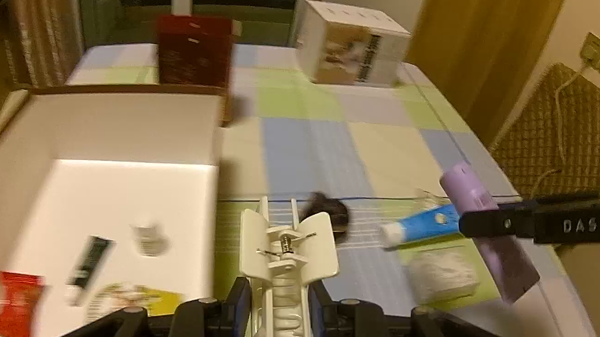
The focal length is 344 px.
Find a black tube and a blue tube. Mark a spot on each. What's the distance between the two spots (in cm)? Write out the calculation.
Black tube: at (88, 262), depth ≈ 29.3 cm
Blue tube: at (422, 226), depth ≈ 37.3 cm
Difference across the image ≈ 35.2 cm
Depth difference = 37.3 − 29.3 = 8.0 cm
Straight-line distance = √(difference across the image² + depth difference²) = √(35.2² + 8.0²) = 36.1 cm
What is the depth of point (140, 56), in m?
0.589
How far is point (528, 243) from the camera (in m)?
0.418
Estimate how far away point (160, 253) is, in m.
0.324
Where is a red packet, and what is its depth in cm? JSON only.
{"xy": [15, 312], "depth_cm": 22.6}
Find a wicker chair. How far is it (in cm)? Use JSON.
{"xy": [570, 130], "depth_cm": 65.8}
